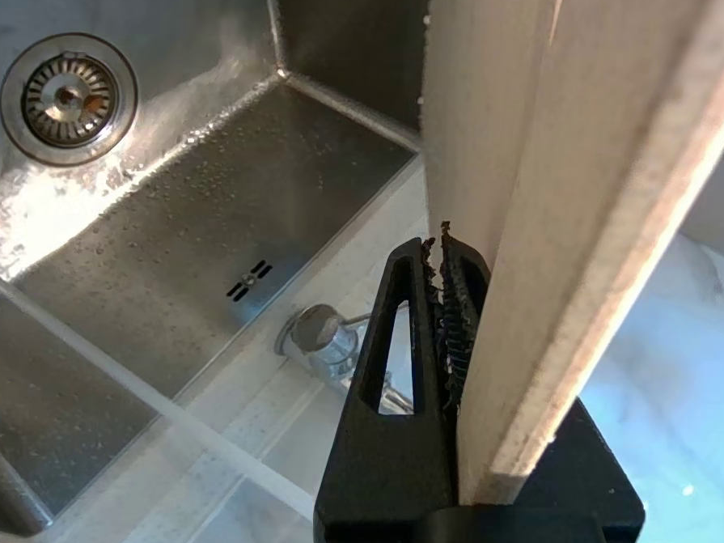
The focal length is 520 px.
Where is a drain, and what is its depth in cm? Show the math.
Location: (68, 100)
Endpoints: (0, 99), (136, 99)
Apparent size = 136 - 0 = 136 px
Actual size: about 11.2 cm
Distance from the camera = focal length * actual size / apparent size = 520 * 11.2 / 136 = 42.8 cm
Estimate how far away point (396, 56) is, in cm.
52.4
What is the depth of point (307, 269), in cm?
51.2
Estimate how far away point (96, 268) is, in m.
0.488
